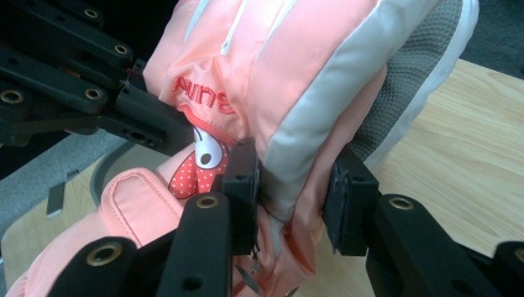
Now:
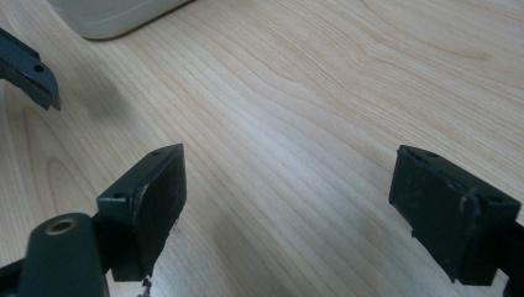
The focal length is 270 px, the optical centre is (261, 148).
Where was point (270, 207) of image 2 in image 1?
out of view
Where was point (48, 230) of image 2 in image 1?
on the gripper
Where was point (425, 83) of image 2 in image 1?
out of view
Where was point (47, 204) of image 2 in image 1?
out of view
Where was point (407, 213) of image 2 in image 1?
on the gripper
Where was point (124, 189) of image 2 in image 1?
on the gripper
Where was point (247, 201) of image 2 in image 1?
out of view
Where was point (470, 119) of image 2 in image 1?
out of view
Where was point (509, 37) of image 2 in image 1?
out of view
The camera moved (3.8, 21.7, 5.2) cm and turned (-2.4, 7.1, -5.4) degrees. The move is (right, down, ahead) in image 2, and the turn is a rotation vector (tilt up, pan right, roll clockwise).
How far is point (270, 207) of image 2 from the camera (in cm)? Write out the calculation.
In image 1: out of view, so can't triangulate
Depth ≈ 11.9 cm
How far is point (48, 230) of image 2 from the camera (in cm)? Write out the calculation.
In image 1: it moves with the camera, so can't triangulate
Depth ≈ 5.5 cm
